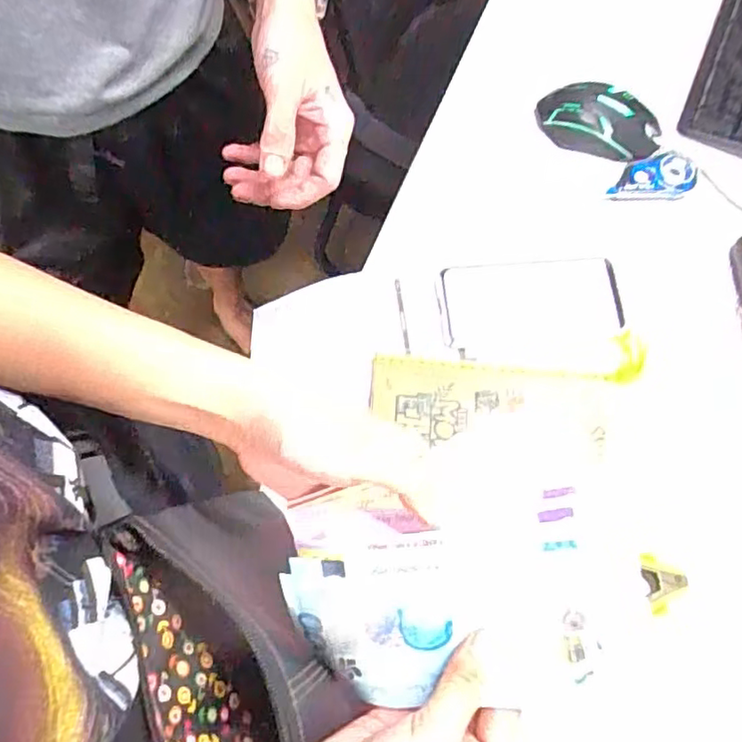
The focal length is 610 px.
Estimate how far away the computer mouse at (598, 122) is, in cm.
58.3
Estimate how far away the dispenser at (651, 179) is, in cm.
57.6
